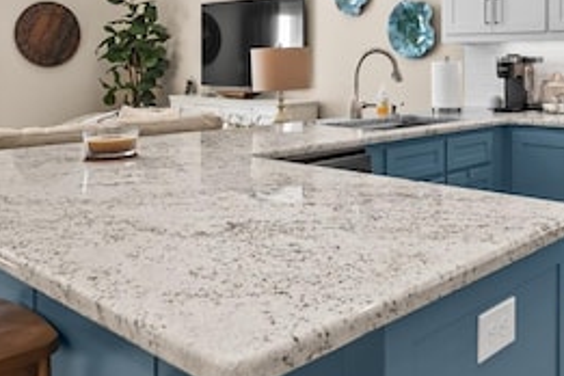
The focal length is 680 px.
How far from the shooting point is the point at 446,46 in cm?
453

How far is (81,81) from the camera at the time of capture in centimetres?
714

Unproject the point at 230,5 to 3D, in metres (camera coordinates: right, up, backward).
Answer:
(-0.47, 1.68, -6.12)

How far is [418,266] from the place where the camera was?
3.36ft

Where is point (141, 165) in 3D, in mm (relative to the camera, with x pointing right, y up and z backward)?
(-415, 77, -2099)

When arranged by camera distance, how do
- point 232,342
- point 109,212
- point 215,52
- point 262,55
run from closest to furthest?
point 232,342
point 109,212
point 262,55
point 215,52

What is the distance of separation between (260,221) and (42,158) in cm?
119

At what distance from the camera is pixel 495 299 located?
3.85 ft

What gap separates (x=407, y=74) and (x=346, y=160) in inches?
83.8

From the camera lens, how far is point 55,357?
1.66 m

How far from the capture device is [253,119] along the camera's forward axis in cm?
569

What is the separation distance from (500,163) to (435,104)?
0.64 metres

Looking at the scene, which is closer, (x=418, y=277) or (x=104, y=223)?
(x=418, y=277)

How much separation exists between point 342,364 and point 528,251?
1.28 ft

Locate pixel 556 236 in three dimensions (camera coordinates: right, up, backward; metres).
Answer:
(0.50, -0.09, -1.22)

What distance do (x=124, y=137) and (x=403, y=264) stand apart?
1.42 m

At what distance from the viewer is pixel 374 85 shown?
198 inches

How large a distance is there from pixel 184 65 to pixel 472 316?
6115 mm

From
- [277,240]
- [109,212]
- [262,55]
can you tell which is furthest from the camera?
[262,55]

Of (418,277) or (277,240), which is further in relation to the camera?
(277,240)

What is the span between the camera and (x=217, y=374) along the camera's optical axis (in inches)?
29.2

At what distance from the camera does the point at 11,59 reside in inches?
261

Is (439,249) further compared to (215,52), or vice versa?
(215,52)
